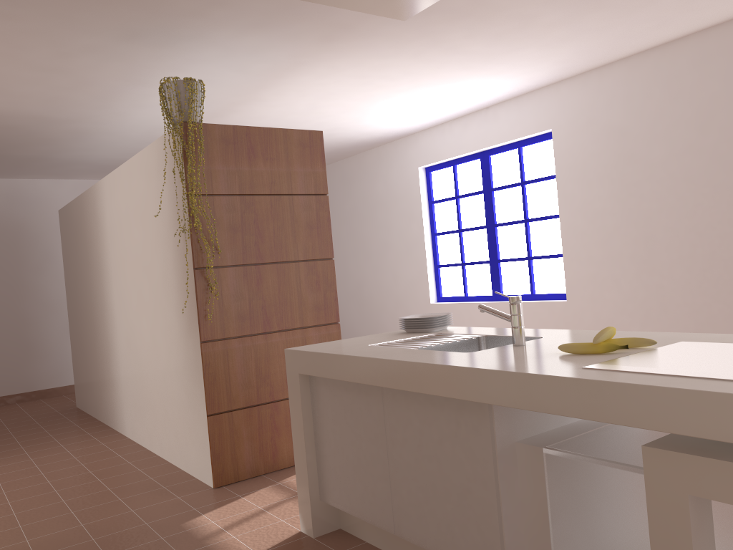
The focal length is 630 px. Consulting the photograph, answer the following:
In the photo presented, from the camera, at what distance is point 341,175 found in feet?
25.7

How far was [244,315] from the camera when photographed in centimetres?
359

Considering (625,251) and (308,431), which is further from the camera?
(625,251)

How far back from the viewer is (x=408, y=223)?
686 cm

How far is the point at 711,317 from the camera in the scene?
431cm

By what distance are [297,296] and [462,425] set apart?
6.59ft

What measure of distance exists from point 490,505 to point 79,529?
2151 mm

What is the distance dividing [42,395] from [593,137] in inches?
251

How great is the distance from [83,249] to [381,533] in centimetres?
424

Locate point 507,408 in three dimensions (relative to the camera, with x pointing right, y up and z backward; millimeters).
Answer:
(422, -398, -1894)

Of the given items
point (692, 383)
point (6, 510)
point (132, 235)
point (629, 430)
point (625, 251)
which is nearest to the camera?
point (692, 383)

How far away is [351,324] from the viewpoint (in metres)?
7.92

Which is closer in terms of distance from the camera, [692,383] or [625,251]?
[692,383]

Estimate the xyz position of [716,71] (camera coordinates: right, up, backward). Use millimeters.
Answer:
(2299, 1336, -4165)

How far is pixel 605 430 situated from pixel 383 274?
17.7 feet

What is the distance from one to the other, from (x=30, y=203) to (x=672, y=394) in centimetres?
746

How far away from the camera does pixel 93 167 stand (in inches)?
271

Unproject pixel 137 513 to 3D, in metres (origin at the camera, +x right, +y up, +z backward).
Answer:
(-1.15, -1.19, -3.17)

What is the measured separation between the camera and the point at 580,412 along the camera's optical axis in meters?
1.53

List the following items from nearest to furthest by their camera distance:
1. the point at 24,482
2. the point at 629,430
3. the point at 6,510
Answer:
the point at 629,430
the point at 6,510
the point at 24,482

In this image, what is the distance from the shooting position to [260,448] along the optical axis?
3.61 metres

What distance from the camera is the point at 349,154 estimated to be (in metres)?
7.48

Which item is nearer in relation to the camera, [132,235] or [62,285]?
[132,235]
